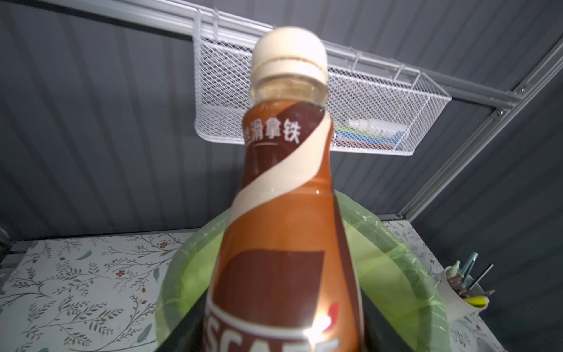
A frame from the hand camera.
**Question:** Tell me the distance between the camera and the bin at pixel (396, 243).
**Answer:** 264 millimetres.

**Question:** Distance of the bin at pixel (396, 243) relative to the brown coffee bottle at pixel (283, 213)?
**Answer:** 262 millimetres.

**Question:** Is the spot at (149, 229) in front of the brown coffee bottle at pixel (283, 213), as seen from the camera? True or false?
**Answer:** False.

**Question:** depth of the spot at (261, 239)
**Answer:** 63 millimetres.

